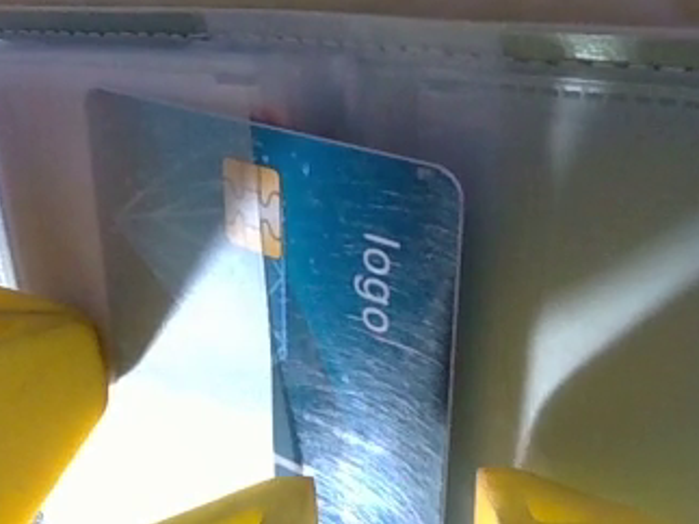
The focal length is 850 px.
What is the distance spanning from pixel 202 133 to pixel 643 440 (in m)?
0.06

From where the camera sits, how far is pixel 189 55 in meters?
0.10

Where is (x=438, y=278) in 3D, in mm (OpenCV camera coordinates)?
(9, 2, 90)

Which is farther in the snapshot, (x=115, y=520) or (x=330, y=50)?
(x=115, y=520)

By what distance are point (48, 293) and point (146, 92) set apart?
4.4cm

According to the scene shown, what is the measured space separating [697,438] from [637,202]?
24 mm

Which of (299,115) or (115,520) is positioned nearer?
(299,115)

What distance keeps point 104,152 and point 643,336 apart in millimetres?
73

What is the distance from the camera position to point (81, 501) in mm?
155

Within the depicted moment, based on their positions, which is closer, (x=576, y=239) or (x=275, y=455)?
(x=576, y=239)

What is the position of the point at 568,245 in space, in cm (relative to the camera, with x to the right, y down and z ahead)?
(2.2, -0.2, 8.4)

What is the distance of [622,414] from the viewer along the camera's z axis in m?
0.09

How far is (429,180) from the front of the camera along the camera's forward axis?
8.6 centimetres

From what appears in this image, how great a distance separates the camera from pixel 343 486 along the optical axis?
110 millimetres

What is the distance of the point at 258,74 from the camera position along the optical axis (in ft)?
0.31

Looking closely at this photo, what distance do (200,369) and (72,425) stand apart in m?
0.02

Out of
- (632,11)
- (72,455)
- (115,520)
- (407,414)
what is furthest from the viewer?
(115,520)

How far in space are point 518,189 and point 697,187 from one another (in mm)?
18

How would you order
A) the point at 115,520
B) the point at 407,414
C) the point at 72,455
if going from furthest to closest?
the point at 115,520 > the point at 72,455 > the point at 407,414

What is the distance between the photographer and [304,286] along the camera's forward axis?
101 millimetres

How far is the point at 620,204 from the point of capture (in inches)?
3.12

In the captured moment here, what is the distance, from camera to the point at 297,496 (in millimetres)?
87

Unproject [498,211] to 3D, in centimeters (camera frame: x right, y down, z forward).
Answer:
(1.6, -0.5, 8.7)
